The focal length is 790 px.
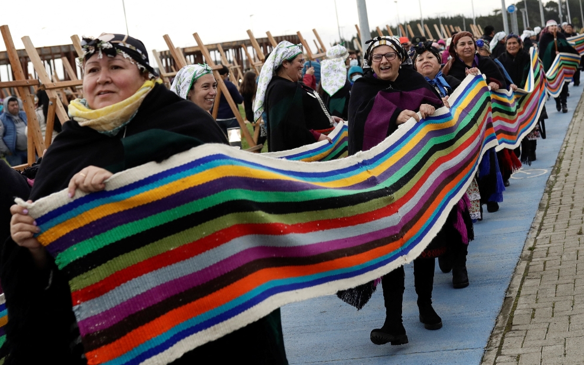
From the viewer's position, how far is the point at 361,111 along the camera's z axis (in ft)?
17.9

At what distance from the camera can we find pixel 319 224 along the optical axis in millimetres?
3517

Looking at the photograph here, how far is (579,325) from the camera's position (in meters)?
4.95

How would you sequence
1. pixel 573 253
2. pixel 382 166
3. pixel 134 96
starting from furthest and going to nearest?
pixel 573 253
pixel 382 166
pixel 134 96

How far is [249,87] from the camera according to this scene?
14.0m

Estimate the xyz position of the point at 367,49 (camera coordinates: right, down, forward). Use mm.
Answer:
(524, -920, 5489)

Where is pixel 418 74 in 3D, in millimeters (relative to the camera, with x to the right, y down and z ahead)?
(898, -771, 5632)

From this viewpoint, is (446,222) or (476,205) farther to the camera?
(476,205)

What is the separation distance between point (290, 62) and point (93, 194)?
416 centimetres

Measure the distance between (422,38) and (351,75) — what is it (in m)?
3.74

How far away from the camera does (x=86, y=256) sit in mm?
2716

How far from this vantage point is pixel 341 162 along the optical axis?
419 cm

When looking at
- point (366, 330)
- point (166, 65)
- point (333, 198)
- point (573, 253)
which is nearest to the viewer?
point (333, 198)

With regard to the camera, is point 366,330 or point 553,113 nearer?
point 366,330

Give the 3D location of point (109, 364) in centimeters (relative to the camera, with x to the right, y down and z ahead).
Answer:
(-62, 62, 267)

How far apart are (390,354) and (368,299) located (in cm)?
60

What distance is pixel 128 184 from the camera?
2801mm

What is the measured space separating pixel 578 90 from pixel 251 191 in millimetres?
23015

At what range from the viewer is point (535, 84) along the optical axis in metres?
10.5

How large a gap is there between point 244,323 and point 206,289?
0.19 m

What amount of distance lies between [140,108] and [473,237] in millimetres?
4326

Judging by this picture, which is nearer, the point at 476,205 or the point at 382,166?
the point at 382,166

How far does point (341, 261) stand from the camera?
140 inches
